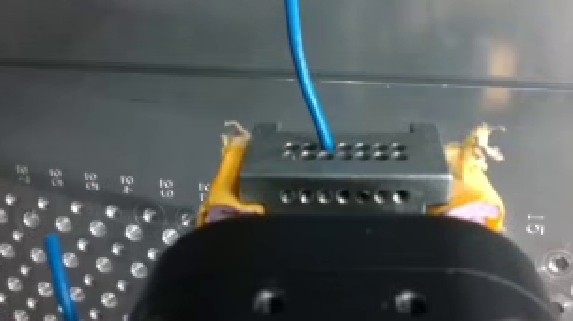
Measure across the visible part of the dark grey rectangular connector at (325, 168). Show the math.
Actual size ≈ 4.3 cm
Edges: (243, 168), (448, 168)
Size in the image = 448 - 243 = 205 px
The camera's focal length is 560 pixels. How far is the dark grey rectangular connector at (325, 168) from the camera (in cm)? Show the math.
Depth = focal length × actual size / size in the image = 560 × 4.3 / 205 = 11.7 cm
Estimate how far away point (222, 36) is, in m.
0.229
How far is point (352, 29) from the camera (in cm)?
21.4
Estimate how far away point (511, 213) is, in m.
0.217
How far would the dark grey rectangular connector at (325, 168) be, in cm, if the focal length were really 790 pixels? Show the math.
Depth = focal length × actual size / size in the image = 790 × 4.3 / 205 = 16.6 cm
